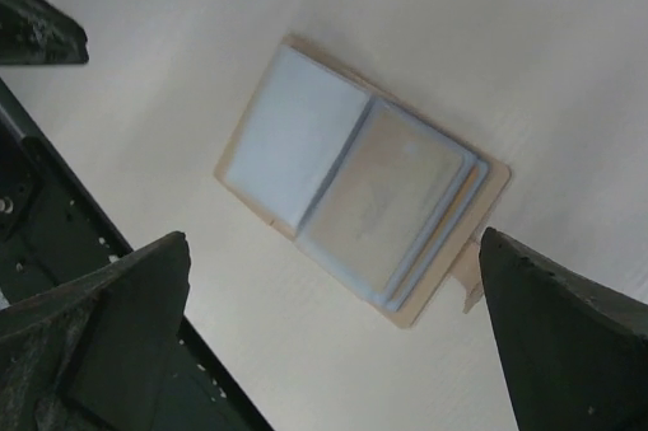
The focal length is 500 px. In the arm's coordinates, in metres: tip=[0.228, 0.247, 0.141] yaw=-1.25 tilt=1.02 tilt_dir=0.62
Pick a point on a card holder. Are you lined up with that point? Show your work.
Card holder: at (362, 190)
Spot straight below the gripper: (436, 231)
Gap right in the image: about -0.041 m
Gap up in the image: about 0.022 m
Image right, in the arm's axes = (cos(yaw), sin(yaw)) = (cos(-1.25), sin(-1.25)) = (0.315, -0.949)
Image up, in the arm's axes = (-sin(yaw), cos(yaw)) = (0.949, 0.315)
Move = gap right * image right + gap up * image up = -0.041 * (0.315, -0.949) + 0.022 * (0.949, 0.315) = (0.008, 0.046) m
Target = tip + move = (0.228, 0.247) + (0.008, 0.046) = (0.236, 0.293) m
Length of the move = sqrt(0.008^2 + 0.046^2) = 0.047 m
Lined up (within 0.02 m)? 0.047 >= 0.02, so no
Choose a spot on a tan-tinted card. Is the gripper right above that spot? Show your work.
Tan-tinted card: at (390, 182)
Spot straight below the gripper: (436, 231)
Gap right in the image: about -0.025 m
Gap up in the image: about 0.025 m
Image right, in the arm's axes = (cos(yaw), sin(yaw)) = (cos(-1.25), sin(-1.25)) = (0.315, -0.949)
Image up, in the arm's axes = (-sin(yaw), cos(yaw)) = (0.949, 0.315)
Move = gap right * image right + gap up * image up = -0.025 * (0.315, -0.949) + 0.025 * (0.949, 0.315) = (0.016, 0.032) m
Target = tip + move = (0.228, 0.247) + (0.016, 0.032) = (0.244, 0.279) m
Length of the move = sqrt(0.016^2 + 0.032^2) = 0.036 m
Lined up (within 0.02 m)? 0.036 >= 0.02, so no
